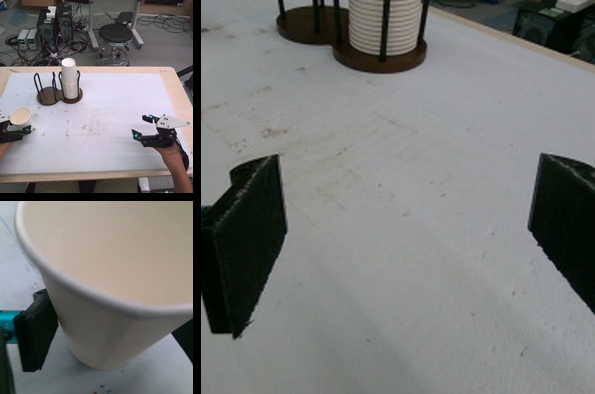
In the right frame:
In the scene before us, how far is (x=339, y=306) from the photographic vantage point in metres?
0.186

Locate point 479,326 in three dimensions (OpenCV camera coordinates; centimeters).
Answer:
(4.1, 6.6, 18.5)

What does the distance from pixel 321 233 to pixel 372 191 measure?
5.0 cm

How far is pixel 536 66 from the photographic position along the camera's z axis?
0.408m

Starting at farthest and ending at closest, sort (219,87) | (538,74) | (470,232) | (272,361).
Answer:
(538,74), (219,87), (470,232), (272,361)

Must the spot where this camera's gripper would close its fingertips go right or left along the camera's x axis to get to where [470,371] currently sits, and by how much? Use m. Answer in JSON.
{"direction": "right", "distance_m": 0.031}

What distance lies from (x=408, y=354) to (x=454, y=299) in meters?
0.039

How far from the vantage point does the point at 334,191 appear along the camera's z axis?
246mm

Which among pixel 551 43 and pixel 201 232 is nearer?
pixel 201 232

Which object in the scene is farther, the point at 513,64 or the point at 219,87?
the point at 513,64

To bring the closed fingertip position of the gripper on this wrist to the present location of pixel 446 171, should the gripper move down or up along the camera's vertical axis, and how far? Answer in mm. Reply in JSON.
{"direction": "up", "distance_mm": 25}

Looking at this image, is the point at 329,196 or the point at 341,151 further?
the point at 341,151

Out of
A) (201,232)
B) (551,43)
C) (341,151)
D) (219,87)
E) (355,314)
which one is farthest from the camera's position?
(551,43)

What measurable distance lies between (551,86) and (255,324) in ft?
1.159

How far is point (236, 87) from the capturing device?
1.100ft

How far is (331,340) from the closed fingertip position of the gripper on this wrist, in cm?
9.4

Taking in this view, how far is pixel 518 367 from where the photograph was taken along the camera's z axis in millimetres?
171

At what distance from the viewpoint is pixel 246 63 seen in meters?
0.373

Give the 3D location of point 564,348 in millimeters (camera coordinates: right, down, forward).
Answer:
(82, 75, 180)

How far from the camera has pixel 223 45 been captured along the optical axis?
15.75 inches

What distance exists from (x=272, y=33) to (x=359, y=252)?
0.350 m

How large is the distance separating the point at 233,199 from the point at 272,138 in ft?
0.719

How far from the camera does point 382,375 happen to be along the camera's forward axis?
0.536 ft

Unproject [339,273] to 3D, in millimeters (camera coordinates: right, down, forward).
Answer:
(-33, 43, 200)

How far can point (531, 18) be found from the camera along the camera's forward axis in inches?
58.50

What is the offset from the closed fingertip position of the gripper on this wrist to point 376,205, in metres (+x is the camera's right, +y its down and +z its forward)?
(-0.018, 0.000, 0.126)

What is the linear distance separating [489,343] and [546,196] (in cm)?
10.4
